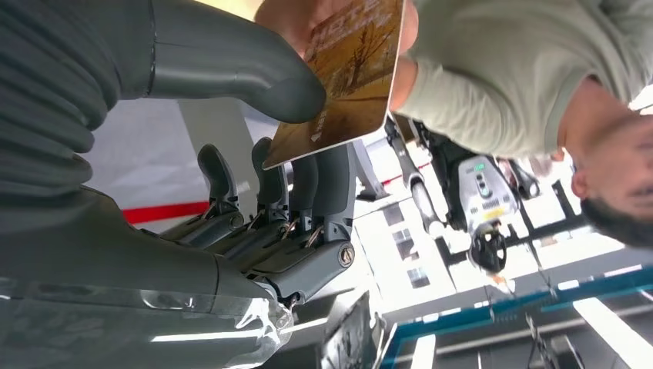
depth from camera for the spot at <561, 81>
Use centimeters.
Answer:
55
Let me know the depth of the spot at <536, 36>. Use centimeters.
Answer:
54
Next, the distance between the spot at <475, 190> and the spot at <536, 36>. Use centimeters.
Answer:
101
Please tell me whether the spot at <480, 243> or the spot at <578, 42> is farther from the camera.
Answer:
spot at <480, 243>
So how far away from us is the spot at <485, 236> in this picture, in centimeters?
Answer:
149
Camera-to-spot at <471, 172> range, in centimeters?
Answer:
146
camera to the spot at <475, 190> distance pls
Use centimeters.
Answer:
147
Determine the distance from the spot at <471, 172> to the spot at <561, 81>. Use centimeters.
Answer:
94
